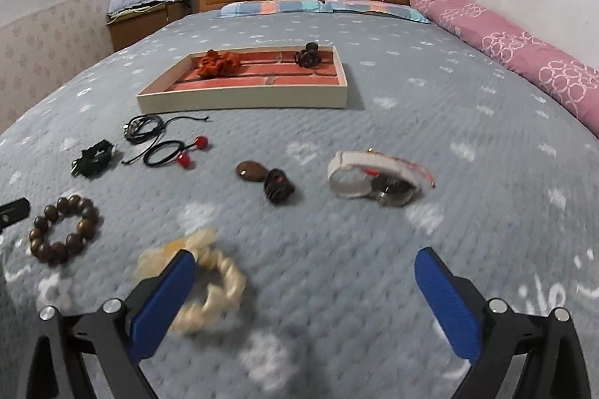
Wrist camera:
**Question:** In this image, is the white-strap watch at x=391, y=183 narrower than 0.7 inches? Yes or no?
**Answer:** No.

